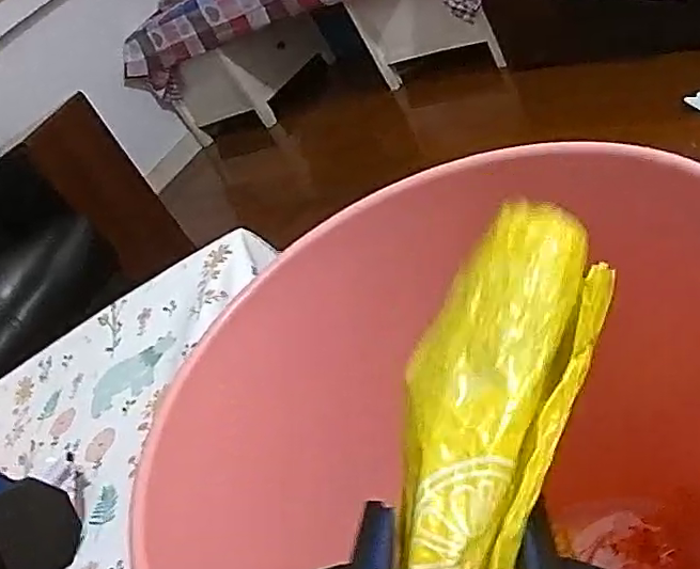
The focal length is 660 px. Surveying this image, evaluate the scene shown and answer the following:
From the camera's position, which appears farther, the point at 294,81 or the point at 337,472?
the point at 294,81

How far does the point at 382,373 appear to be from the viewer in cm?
29.2

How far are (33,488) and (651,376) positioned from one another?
0.793 feet

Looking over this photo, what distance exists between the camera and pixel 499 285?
0.116 metres

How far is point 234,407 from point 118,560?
87mm

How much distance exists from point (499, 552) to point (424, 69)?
1913 mm

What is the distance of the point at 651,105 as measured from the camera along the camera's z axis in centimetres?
116.8

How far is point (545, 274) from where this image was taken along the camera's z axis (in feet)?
0.378

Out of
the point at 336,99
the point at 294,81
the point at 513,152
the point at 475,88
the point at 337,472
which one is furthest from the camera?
the point at 294,81

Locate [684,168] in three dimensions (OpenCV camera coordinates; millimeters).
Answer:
(106, -40, 192)

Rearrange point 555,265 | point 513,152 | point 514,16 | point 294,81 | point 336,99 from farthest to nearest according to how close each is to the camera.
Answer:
1. point 294,81
2. point 336,99
3. point 514,16
4. point 513,152
5. point 555,265

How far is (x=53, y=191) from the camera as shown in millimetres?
1268

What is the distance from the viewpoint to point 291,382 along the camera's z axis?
269mm

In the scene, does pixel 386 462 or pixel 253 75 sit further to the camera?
pixel 253 75

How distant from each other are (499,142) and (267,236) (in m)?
0.589

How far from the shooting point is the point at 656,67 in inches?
49.40

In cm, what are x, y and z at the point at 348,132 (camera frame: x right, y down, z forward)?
(-1.0, -42.1, 180.3)

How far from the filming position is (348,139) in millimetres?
1777

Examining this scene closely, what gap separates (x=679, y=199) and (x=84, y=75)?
2230 millimetres

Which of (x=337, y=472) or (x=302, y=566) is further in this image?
(x=337, y=472)

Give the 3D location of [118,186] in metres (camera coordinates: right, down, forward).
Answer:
(-0.508, -0.218, 1.366)

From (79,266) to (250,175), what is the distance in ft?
2.504

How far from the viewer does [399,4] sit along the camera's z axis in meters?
1.639
